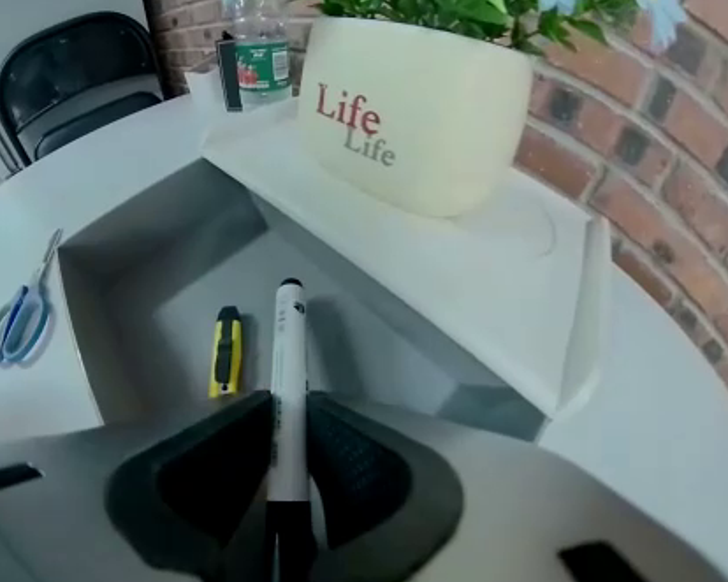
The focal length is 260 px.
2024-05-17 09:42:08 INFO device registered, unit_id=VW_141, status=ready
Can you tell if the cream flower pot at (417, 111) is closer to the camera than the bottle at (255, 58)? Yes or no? Yes.
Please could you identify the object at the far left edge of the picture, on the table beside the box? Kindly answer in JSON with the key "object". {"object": "scissors"}
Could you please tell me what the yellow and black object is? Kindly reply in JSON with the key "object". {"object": "utility knife"}
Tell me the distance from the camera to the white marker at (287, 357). Approximately 0.111 meters.
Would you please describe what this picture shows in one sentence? A gripper holds a marker over an open box on a white table, with a cutter inside the box and scissors, a potted plant and a bottle nearby, beside a brick wall.
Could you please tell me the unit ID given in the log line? The unit ID is VW_141.
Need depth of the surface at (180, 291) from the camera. Approximately 0.152 meters.
